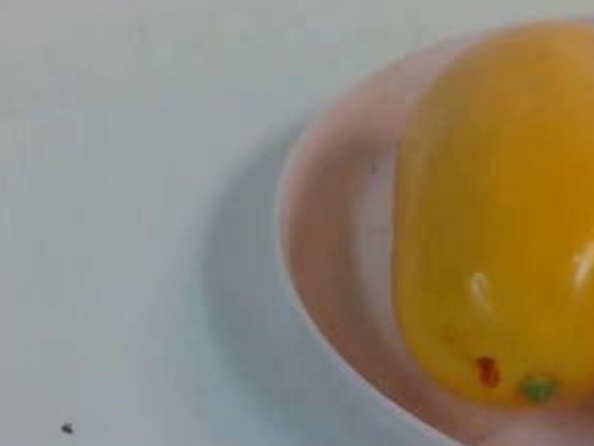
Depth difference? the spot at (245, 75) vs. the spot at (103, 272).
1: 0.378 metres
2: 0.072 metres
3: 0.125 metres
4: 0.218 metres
2
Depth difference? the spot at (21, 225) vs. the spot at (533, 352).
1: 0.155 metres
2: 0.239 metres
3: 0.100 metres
3
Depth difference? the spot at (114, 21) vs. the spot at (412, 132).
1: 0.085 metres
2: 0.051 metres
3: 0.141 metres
3
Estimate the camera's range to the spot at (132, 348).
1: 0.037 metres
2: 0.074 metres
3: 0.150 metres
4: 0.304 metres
4
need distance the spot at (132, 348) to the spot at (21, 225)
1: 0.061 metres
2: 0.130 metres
1
